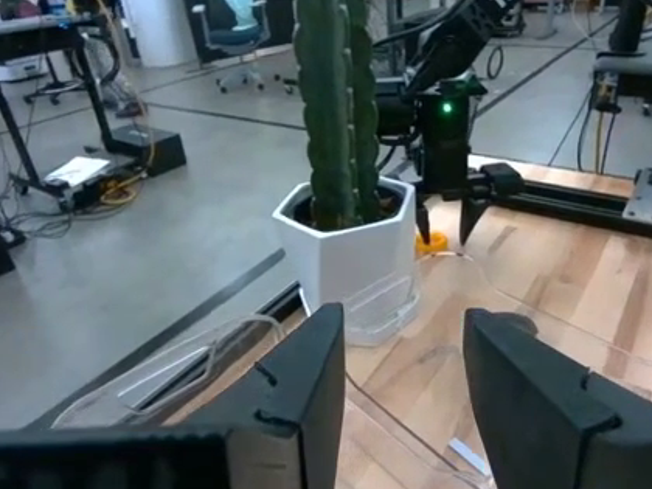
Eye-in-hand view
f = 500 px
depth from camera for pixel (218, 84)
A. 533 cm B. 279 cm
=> A
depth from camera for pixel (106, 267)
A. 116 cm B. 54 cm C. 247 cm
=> C
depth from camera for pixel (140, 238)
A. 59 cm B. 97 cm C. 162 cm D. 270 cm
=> D
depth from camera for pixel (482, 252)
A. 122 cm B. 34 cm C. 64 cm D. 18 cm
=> C
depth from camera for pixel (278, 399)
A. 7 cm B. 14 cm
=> A
